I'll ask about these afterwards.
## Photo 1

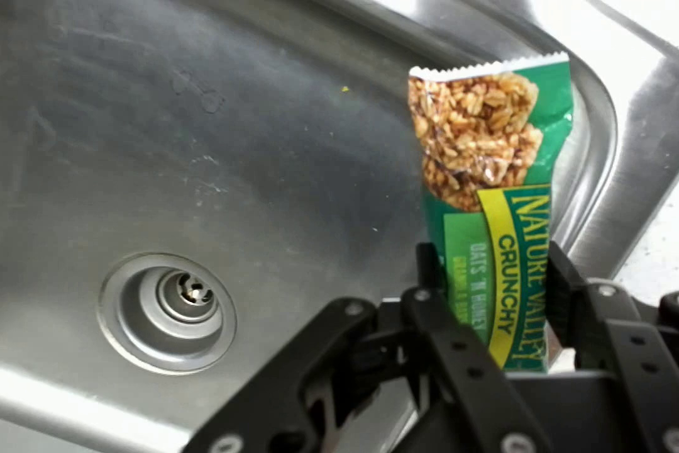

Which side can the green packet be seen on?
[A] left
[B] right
[B] right
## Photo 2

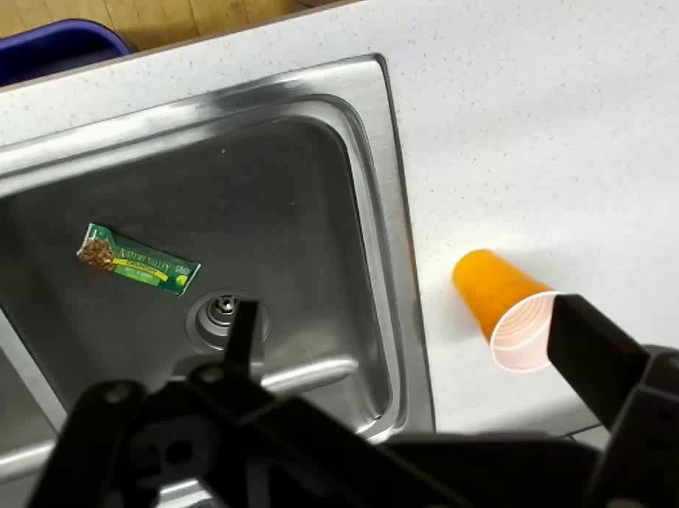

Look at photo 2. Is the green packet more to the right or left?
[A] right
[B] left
[B] left
